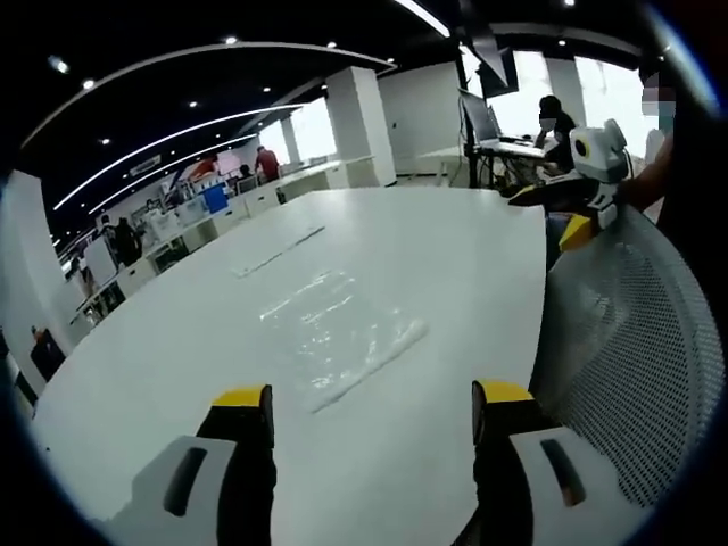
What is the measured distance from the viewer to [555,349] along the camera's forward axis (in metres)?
0.208

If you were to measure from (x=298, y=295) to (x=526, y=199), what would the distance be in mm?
406

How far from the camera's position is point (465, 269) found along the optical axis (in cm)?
37.8

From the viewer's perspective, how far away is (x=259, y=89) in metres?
3.322

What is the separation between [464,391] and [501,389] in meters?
0.135

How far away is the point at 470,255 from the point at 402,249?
0.138m

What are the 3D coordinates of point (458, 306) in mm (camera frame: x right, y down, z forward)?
(120, 45, 308)

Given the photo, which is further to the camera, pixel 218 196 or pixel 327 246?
pixel 218 196

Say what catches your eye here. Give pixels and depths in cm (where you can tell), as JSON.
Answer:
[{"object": "clear plastic zip bag", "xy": [340, 333]}, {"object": "thin strip", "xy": [303, 239], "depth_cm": 65.3}, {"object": "white table", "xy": [455, 250], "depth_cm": 43.6}]

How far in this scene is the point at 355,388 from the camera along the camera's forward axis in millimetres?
234

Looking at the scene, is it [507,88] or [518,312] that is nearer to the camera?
[518,312]

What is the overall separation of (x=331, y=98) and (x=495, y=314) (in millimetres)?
4683

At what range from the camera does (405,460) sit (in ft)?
0.514

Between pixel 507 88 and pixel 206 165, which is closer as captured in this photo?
pixel 507 88

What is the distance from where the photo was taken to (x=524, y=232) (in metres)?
0.444

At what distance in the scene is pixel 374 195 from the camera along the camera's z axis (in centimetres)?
93.9

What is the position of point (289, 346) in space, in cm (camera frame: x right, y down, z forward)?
(-11.0, 10.0, 30.5)

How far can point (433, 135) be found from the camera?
3.933 metres
